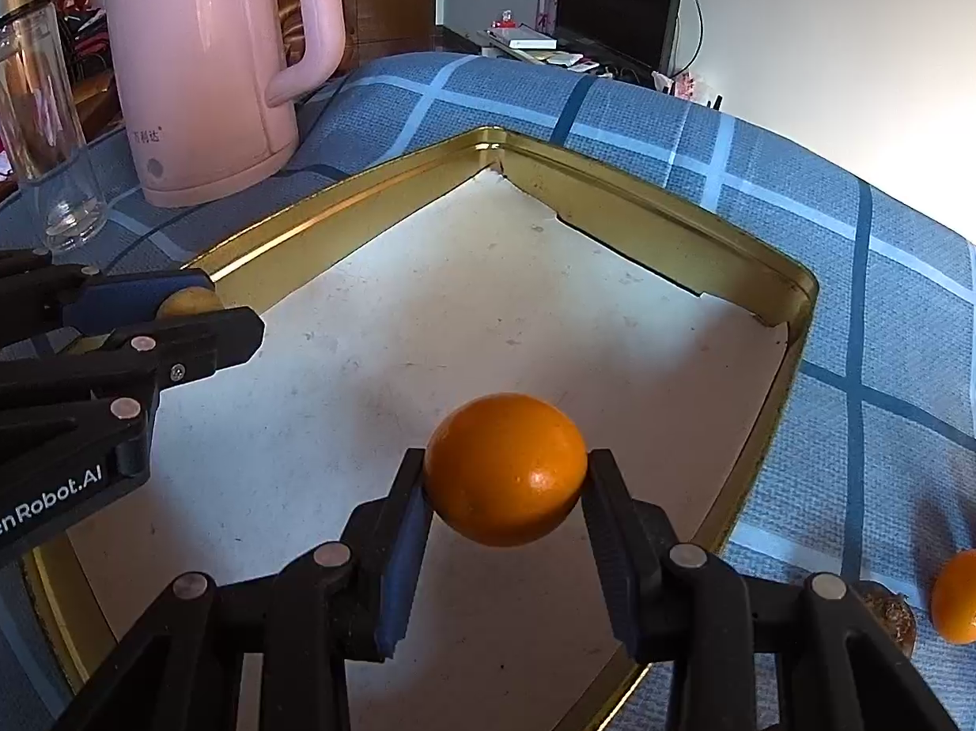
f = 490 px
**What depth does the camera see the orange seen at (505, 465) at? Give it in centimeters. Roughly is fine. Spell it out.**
ten centimetres

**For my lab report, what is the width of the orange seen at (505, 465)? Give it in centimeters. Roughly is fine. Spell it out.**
three centimetres

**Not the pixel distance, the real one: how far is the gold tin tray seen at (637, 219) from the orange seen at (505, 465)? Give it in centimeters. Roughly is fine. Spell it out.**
seventeen centimetres

